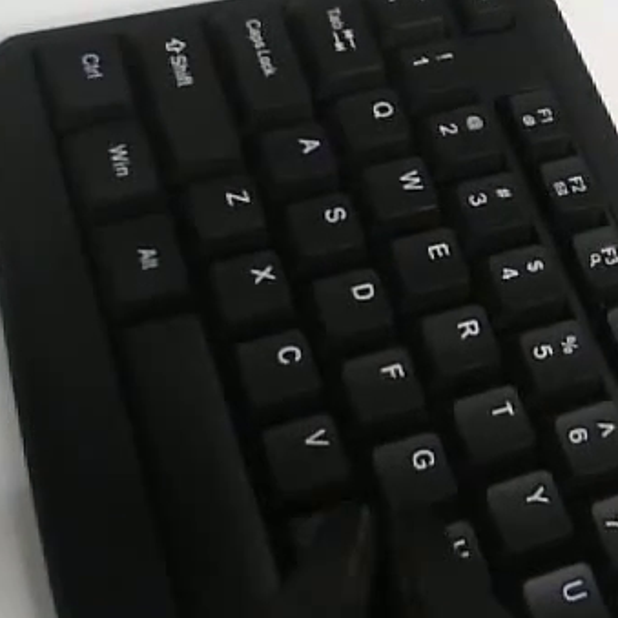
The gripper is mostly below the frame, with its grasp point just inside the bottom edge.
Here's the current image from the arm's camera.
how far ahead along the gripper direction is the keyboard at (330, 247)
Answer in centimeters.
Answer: 8.5
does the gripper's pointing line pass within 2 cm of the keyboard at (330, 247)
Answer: nope
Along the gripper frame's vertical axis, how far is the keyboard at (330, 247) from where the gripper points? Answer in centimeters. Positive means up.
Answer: 3.1
